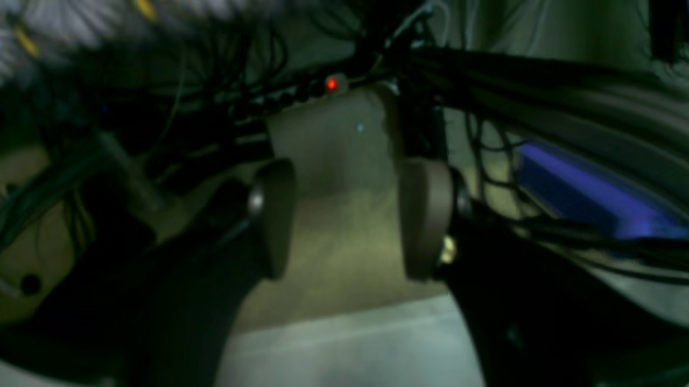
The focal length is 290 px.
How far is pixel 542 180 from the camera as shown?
0.26m

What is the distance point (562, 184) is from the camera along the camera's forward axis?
0.24 metres

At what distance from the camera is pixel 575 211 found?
0.735 feet
